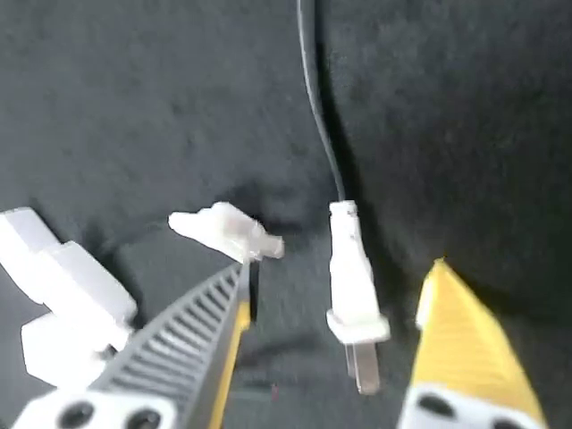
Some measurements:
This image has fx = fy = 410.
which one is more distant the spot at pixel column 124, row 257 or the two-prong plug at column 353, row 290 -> The spot at pixel column 124, row 257 is deeper.
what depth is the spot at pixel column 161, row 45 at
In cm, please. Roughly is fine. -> It's about 14 centimetres away.
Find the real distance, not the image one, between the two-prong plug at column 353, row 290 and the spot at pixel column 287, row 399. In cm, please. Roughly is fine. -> 6 centimetres or so.
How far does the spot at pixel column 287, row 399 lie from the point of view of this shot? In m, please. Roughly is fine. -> Somewhere near 0.15 metres.
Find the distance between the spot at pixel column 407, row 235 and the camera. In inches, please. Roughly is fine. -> Depth: 4 inches.
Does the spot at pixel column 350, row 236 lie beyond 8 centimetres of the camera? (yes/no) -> Yes
